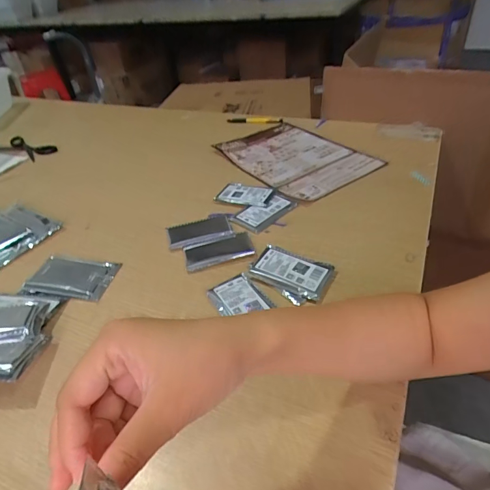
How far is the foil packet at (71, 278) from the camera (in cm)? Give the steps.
Edges: (21, 290), (121, 264)
Physical size ≈ 14.1 cm
Size in pixels = √((121 − 21)² + (290 − 264)²) = 103 px
Focal length ≈ 370 px
Distance = focal length × physical size ÷ size in pixels = 370 × 14.1 ÷ 103 = 50.7 cm
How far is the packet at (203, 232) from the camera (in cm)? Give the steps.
Edges: (168, 239), (230, 224)
Physical size ≈ 9.6 cm
Size in pixels = √((230 − 168)² + (239 − 224)²) = 64 px
Distance = focal length × physical size ÷ size in pixels = 370 × 9.6 ÷ 64 = 55.5 cm
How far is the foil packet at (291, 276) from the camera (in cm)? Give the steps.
Edges: (256, 259), (328, 289)
Physical size ≈ 9.8 cm
Size in pixels = √((328 − 256)² + (289 − 259)²) = 78 px
Distance = focal length × physical size ÷ size in pixels = 370 × 9.8 ÷ 78 = 46.5 cm
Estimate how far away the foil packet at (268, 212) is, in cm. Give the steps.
Edges: (230, 219), (295, 203)
Physical size ≈ 10.6 cm
Size in pixels = √((295 − 230)² + (219 − 203)²) = 67 px
Distance = focal length × physical size ÷ size in pixels = 370 × 10.6 ÷ 67 = 58.5 cm
